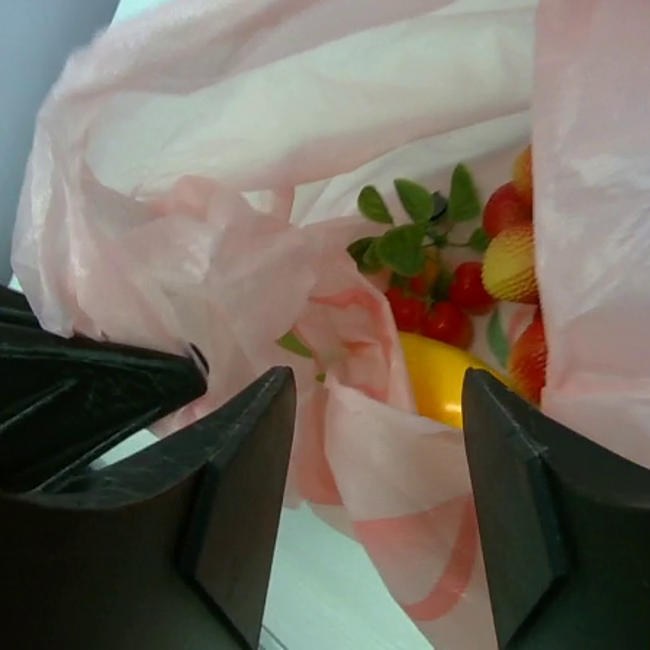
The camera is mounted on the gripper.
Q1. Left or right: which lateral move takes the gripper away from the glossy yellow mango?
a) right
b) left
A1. b) left

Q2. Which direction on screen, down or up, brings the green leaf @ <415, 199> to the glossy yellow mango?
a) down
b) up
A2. a) down

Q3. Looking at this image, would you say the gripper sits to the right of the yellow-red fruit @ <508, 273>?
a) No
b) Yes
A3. a) No

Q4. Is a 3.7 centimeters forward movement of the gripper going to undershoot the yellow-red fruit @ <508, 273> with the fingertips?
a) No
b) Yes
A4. b) Yes

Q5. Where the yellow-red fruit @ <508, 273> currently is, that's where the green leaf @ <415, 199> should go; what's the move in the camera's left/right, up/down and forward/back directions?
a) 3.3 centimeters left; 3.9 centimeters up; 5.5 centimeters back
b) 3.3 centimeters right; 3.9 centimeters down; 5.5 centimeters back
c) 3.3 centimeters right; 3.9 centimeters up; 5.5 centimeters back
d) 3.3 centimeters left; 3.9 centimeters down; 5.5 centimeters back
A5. b) 3.3 centimeters right; 3.9 centimeters down; 5.5 centimeters back

